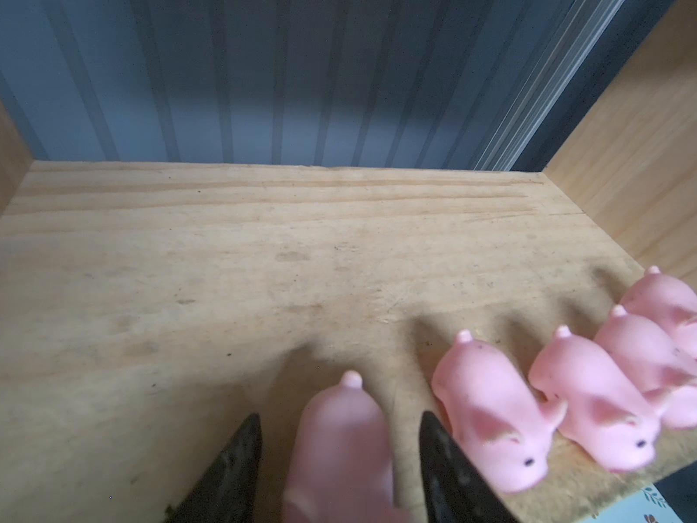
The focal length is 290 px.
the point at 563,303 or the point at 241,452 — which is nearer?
the point at 241,452

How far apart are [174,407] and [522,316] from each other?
0.166m

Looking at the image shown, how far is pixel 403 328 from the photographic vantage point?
13.9 cm

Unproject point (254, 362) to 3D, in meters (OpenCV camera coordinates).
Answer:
(-0.037, 0.037, 0.113)

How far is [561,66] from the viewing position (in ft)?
1.344

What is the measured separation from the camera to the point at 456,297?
158 millimetres

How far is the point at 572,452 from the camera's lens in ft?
0.401

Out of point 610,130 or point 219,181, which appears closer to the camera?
point 219,181

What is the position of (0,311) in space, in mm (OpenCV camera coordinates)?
(-127, 17, 103)

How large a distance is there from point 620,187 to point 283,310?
26.0 centimetres

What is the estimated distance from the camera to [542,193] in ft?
0.824

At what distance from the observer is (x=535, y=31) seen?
0.373 meters

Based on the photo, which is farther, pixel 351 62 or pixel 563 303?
pixel 351 62

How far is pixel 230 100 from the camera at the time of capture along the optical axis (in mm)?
299

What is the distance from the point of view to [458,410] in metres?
0.107

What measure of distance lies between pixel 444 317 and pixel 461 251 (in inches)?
2.02

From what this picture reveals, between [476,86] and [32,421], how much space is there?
49.0 centimetres

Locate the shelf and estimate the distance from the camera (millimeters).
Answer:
[192,271], 131 millimeters
